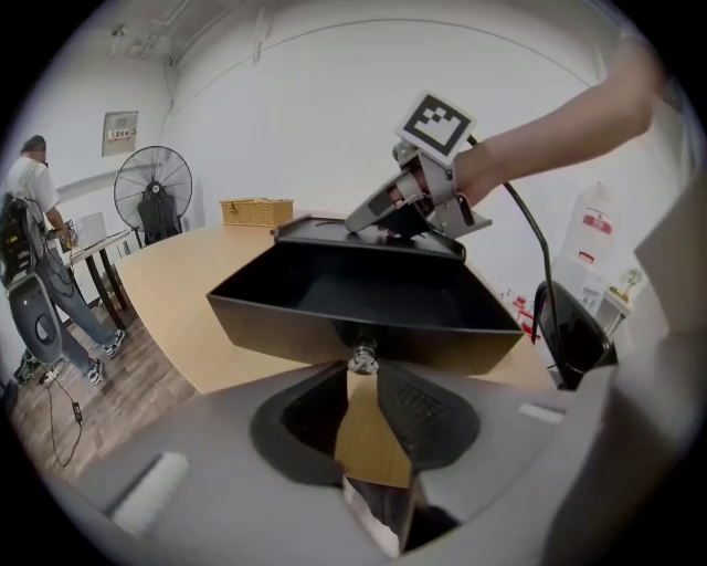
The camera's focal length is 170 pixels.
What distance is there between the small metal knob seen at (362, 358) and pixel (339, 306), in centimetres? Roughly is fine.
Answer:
About 9 cm apart.
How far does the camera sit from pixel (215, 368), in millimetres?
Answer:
It's 105 mm away.
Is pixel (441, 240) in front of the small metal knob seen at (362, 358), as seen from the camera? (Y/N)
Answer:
N
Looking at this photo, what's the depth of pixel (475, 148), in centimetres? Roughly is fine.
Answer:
13 cm from the camera.
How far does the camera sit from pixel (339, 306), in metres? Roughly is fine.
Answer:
Around 0.19 m.
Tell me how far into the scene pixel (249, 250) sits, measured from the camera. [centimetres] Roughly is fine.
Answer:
It's 34 cm away.
